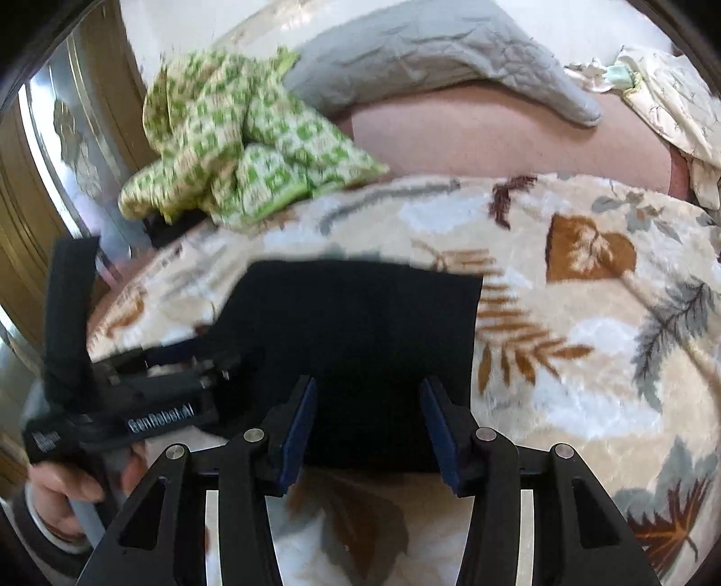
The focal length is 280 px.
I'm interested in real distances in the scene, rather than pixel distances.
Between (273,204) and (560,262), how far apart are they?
0.413 meters

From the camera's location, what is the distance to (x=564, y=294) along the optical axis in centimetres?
19.9

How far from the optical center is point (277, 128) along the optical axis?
0.391m

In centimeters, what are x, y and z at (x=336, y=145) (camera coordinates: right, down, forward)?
(-5.1, -27.1, 39.5)

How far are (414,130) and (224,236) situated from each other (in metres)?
0.392

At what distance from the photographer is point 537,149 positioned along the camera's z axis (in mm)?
335

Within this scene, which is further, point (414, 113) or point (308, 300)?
point (414, 113)

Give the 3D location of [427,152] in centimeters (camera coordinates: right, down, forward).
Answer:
(10.5, -27.6, 42.0)

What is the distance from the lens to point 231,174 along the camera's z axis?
427 millimetres

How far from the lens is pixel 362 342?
166mm

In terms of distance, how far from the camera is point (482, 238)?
272mm

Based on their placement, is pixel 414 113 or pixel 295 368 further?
pixel 414 113

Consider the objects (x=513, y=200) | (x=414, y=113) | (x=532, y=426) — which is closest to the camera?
(x=532, y=426)

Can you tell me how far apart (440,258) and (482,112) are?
0.999ft

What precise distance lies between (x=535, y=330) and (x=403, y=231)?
0.187 metres

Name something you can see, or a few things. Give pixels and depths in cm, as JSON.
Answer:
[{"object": "pants", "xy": [360, 347], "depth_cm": 16.4}]

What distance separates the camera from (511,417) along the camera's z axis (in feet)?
0.477

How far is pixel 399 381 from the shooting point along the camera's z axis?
15.0cm
